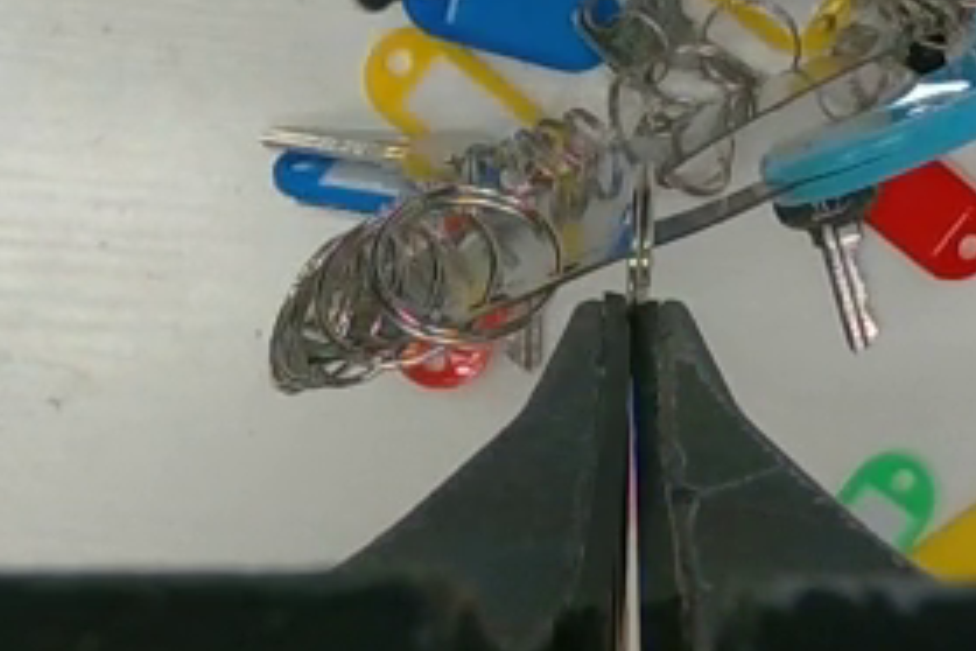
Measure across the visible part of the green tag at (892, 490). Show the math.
True span: about 2.2 cm
Opposite edges: (862, 465), (930, 521)
Span in the image = sqrt((930 - 862)^2 + (521 - 465)^2) = 88 px
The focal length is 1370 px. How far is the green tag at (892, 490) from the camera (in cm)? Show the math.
Depth = focal length * true span / span in the image = 1370 * 2.2 / 88 = 34.3 cm
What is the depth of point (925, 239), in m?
0.319
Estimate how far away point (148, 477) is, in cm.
29.7
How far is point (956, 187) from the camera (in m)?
0.317
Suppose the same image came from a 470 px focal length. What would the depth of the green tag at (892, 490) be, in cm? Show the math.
Depth = focal length * true span / span in the image = 470 * 2.2 / 88 = 11.8 cm
